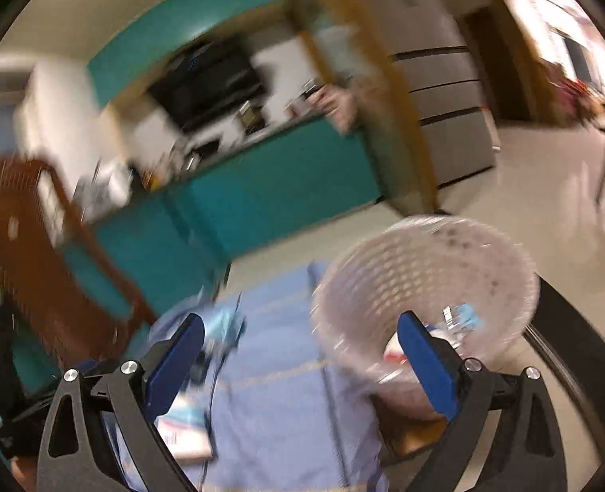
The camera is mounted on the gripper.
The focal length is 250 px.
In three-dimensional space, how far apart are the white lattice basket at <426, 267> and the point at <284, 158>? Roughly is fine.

Somewhere around 1.4 m.

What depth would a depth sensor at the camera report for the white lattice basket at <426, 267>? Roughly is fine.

0.4 m or so.

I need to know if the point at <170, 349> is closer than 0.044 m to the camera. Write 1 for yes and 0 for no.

0

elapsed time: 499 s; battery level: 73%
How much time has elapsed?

The elapsed time is 499 s.

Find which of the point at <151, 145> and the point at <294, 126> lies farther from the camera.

the point at <151, 145>

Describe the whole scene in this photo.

A two-fingered gripper with blue pads is held over a table with a blue cloth, where a pale perforated basket holds a few small items. Behind it is a kitchen with a cluttered counter, a dark screen on the wall and a grey fridge-like appliance. The view is tilted, and a wooden chair stands on the left.

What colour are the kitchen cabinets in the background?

Teal green

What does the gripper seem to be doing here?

Possibly sorting items around a basket

